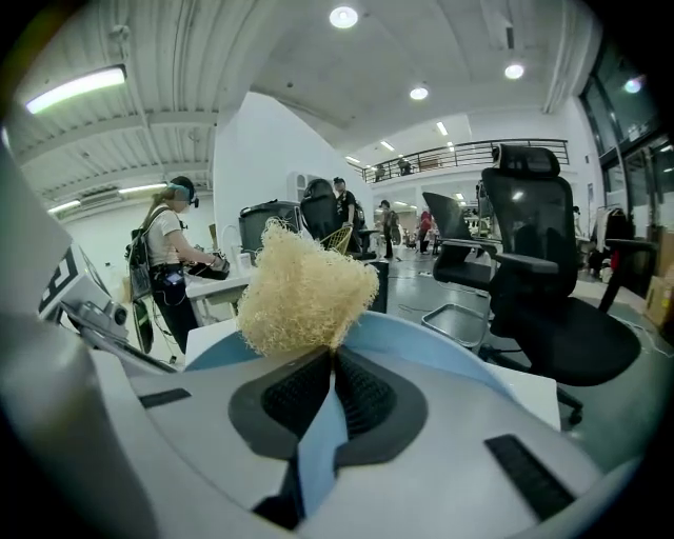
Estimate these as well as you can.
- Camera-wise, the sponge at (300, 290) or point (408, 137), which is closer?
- The sponge at (300, 290)
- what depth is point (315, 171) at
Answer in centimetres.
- Approx. 291.9 cm
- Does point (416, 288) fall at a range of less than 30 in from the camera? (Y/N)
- N
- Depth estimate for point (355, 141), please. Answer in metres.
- Approx. 5.560 m
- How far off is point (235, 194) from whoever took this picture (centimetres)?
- Approx. 153.8 cm
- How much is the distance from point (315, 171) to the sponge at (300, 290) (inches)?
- Approx. 136.1 in
